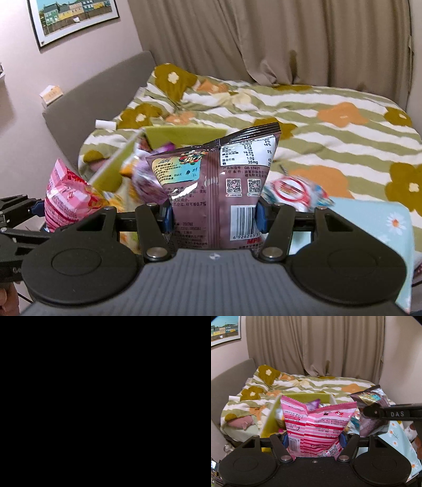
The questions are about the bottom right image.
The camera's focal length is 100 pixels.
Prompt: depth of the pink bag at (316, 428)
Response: 11.7 centimeters

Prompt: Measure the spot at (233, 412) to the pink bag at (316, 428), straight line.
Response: 86.1 centimeters

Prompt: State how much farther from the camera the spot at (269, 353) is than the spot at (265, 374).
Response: 19.9 centimeters

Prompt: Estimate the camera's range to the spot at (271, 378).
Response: 108.6 centimeters

